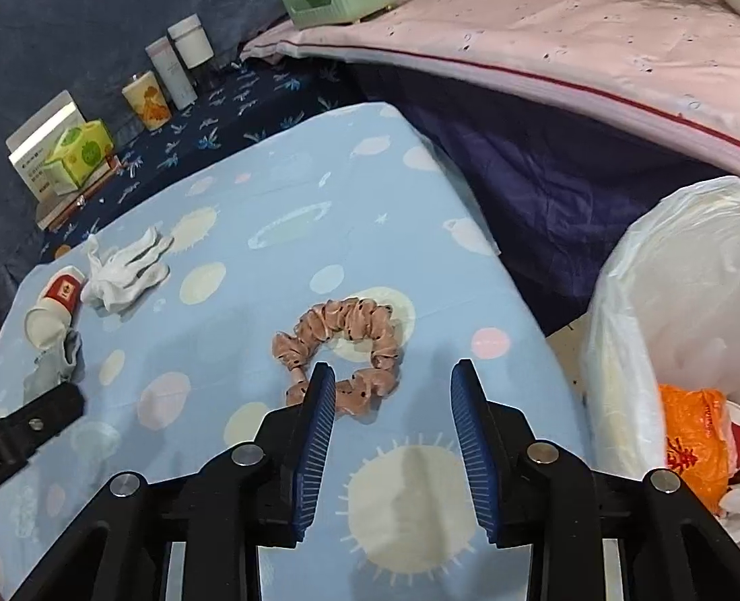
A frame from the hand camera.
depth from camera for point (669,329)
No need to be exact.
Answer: About 26 cm.
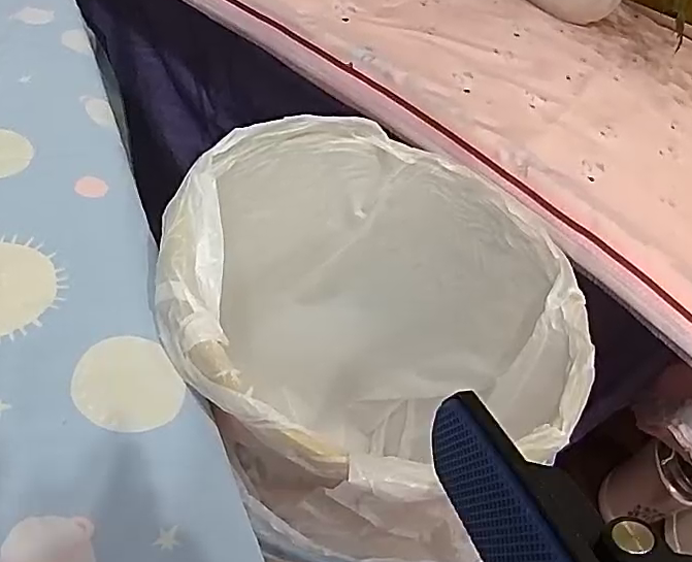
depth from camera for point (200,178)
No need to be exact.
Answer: About 33 cm.
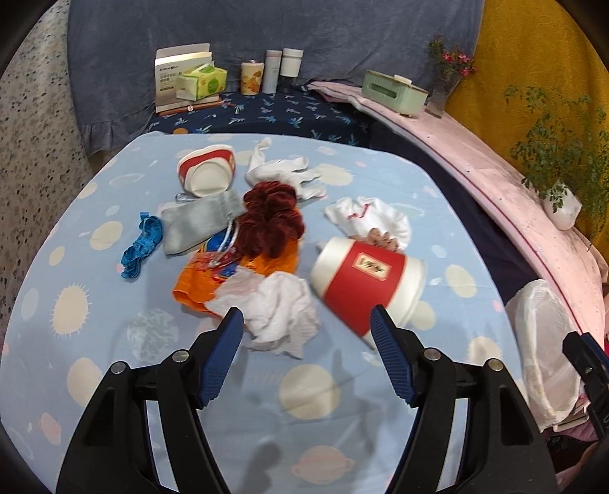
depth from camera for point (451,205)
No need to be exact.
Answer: About 61 cm.
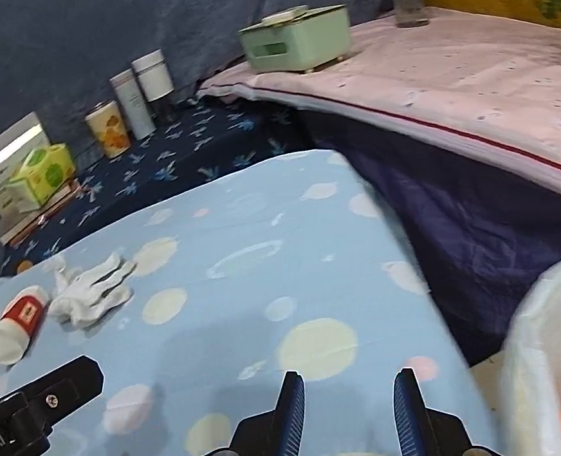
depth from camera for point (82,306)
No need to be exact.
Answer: About 35 cm.
